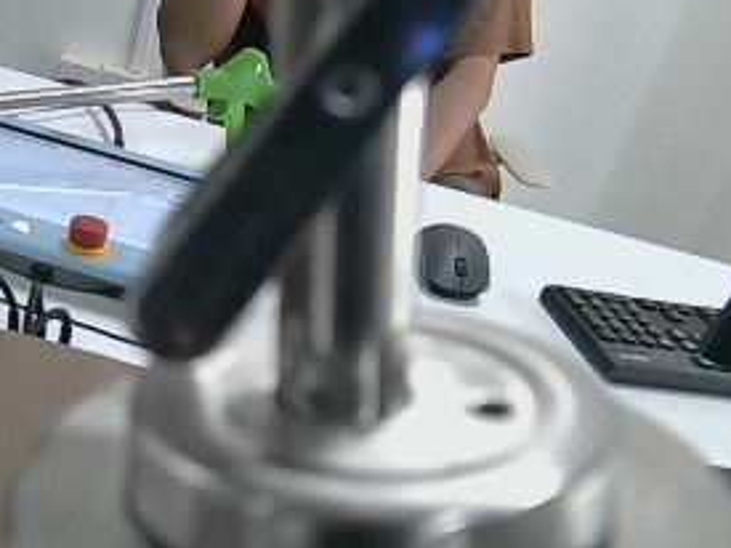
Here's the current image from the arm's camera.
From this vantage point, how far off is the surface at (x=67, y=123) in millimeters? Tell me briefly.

Depth: 1109 millimetres.

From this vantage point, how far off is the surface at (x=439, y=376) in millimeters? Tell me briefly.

Depth: 185 millimetres.

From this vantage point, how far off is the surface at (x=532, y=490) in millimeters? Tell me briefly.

Depth: 160 millimetres.

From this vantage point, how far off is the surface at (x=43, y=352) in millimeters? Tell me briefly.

Depth: 613 millimetres.

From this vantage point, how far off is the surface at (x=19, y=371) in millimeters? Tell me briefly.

Depth: 591 millimetres.

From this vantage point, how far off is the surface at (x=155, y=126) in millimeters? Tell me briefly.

Depth: 1191 millimetres.

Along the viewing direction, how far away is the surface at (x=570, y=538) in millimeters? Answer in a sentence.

The surface at (x=570, y=538) sits about 163 millimetres away.

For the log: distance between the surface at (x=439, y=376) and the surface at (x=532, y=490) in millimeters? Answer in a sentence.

The distance is about 30 millimetres.

